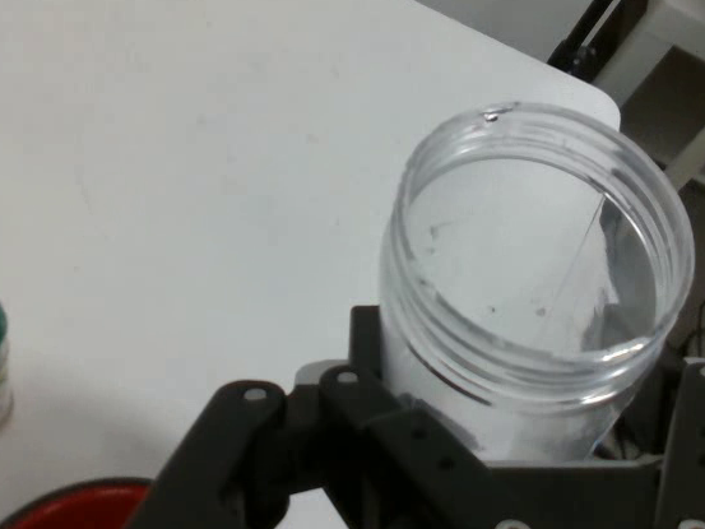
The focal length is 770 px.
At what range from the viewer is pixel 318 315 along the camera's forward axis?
535 millimetres

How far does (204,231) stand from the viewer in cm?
54.3

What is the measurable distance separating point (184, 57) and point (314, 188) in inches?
6.02

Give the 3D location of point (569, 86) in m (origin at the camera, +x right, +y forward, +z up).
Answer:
(0.211, 0.749, 0.174)

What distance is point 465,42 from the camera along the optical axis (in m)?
0.736

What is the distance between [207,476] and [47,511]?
29.3 centimetres

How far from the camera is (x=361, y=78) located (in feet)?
2.195

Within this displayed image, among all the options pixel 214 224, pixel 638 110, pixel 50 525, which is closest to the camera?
pixel 50 525

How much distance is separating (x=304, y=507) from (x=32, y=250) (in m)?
0.236

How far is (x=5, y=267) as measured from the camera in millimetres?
489

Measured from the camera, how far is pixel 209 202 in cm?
55.7

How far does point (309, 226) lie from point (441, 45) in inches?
10.36

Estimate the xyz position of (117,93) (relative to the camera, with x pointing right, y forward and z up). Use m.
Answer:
(-0.175, 0.584, 0.128)

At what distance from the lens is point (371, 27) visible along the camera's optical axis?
70.8 centimetres

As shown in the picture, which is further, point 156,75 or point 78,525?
point 156,75

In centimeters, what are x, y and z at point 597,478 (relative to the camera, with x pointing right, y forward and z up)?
(3.7, 11.7, -3.2)

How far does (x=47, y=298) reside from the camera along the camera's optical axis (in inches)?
19.14

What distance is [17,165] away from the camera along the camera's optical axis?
528 millimetres

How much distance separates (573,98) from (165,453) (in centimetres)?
50.6

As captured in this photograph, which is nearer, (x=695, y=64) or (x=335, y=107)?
(x=335, y=107)

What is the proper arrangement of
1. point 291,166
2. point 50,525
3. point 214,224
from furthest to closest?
point 291,166
point 214,224
point 50,525

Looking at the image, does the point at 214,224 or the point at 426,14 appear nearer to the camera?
the point at 214,224

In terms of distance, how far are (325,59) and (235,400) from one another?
56.8 centimetres
